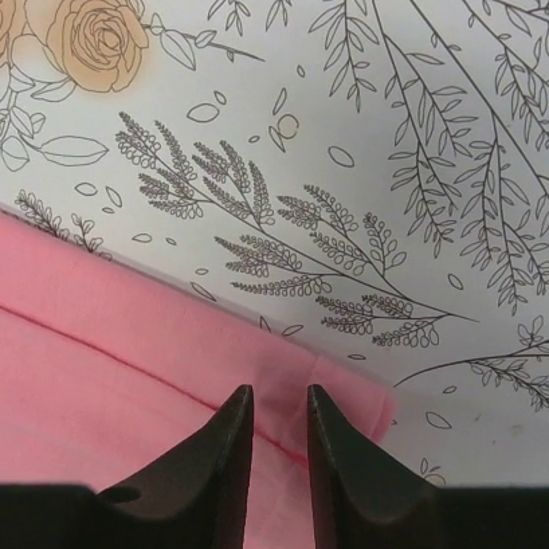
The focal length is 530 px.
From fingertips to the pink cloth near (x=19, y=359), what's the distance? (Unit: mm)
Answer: 88
